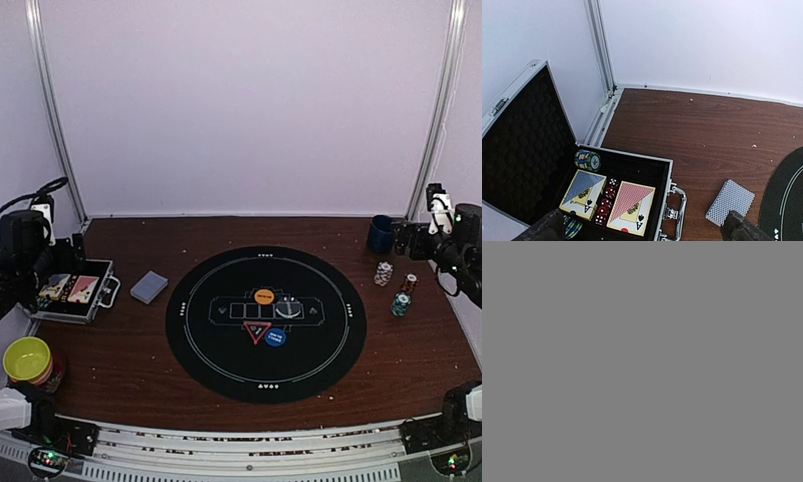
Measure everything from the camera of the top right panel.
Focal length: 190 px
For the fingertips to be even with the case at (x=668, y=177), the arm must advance 21 centimetres.
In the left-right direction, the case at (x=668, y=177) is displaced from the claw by 5 centimetres right.
